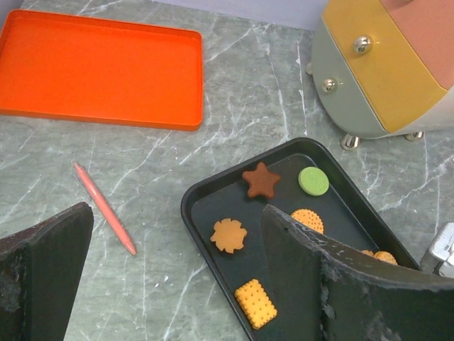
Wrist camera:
Input: If this image were projected onto a see-through screen, is the green round on the left or right for viewers on the projector's side?
a: right
b: left
Output: a
Input: With the camera held level facing north, which way from centre lies the green round, west or east?
a: east
b: west
Output: a
Input: Within the frame, could more equal-width items be lined up side by side to the right of the baking tray at x=81, y=67 than to its left?
a: no
b: yes
Output: b
